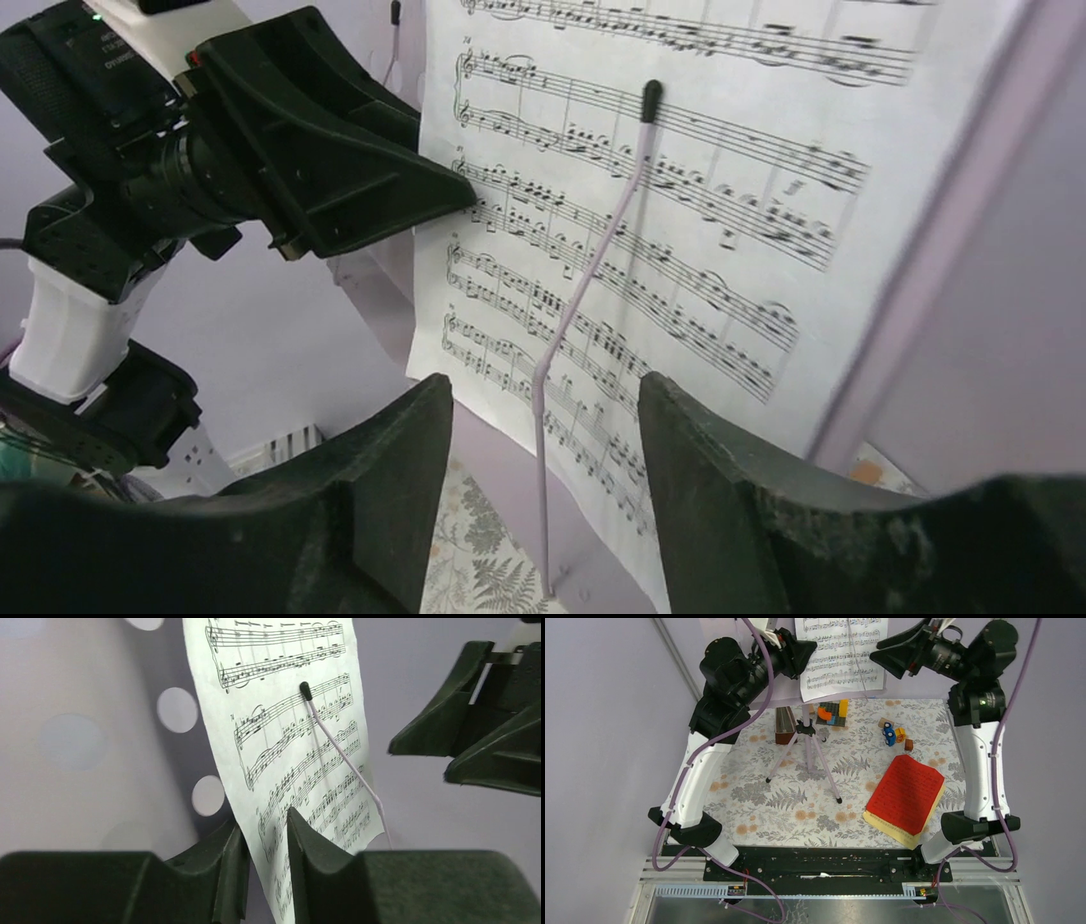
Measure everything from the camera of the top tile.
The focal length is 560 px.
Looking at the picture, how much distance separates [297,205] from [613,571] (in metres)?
0.21

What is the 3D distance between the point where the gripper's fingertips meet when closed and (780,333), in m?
0.07

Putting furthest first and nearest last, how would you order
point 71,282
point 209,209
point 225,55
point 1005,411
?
point 1005,411 → point 71,282 → point 209,209 → point 225,55

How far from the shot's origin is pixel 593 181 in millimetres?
207

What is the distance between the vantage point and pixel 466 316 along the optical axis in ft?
0.96

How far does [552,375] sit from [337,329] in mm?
742

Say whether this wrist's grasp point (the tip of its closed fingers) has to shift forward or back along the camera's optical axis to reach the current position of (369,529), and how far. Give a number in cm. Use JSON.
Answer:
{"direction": "back", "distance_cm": 6.8}

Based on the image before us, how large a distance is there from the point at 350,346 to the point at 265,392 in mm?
157

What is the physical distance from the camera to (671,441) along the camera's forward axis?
110 millimetres

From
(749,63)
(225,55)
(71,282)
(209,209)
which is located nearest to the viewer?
(749,63)

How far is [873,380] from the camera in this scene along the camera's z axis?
139 millimetres

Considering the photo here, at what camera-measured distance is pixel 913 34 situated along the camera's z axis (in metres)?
0.12

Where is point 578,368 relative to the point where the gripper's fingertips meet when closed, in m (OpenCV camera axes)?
(0.013, 0.005, 0.083)

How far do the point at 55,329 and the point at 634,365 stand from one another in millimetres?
429

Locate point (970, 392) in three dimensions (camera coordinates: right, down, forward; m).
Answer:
(0.443, 0.084, 0.576)

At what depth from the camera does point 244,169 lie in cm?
24.4

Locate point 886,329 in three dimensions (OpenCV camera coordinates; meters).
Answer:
(0.083, 0.004, 0.135)

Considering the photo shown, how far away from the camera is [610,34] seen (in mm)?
192

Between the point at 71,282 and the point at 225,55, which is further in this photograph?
the point at 71,282

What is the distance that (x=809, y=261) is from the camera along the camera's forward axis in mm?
146

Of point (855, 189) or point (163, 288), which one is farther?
point (163, 288)

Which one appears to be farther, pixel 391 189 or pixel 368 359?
pixel 368 359

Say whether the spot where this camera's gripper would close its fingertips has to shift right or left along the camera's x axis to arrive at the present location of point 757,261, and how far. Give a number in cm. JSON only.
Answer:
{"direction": "right", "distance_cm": 6.0}

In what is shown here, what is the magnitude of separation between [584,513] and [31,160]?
0.72 m

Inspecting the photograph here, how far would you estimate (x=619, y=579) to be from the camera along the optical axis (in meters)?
0.22

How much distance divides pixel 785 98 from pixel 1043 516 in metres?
0.14

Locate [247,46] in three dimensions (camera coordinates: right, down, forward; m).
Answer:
(-0.127, -0.113, 0.231)
